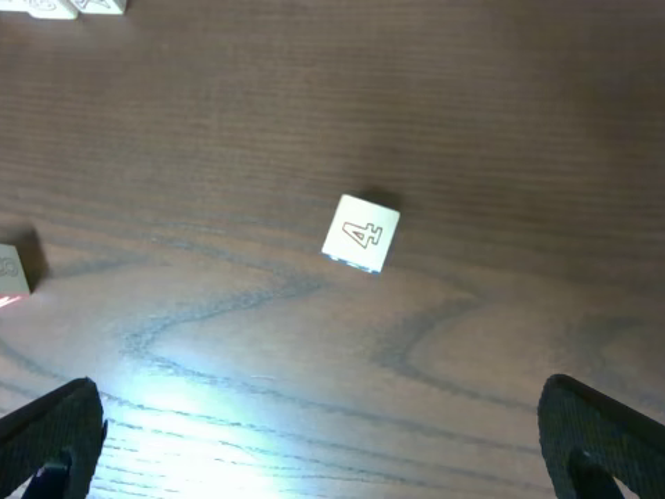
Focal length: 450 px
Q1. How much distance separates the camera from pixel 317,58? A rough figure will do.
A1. Roughly 26 cm

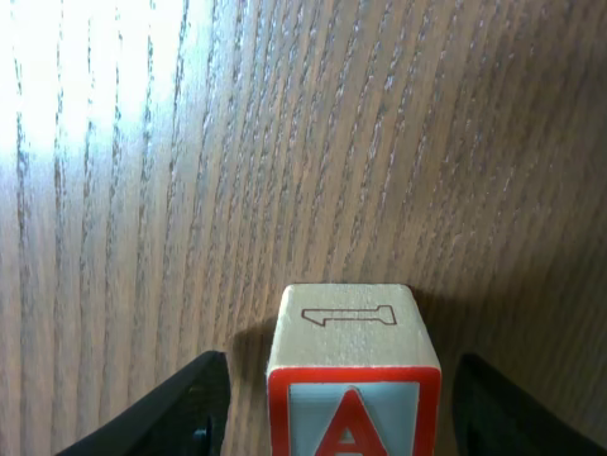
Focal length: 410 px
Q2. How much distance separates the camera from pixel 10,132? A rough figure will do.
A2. Roughly 9 cm

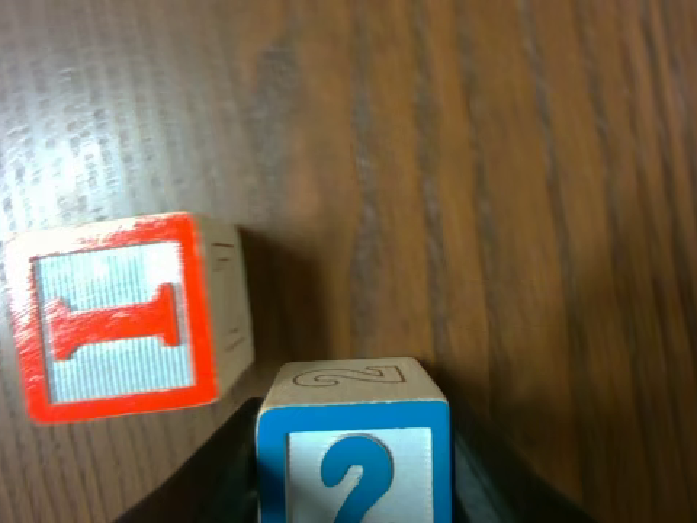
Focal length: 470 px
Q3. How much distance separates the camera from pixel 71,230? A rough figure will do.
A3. Roughly 7 cm

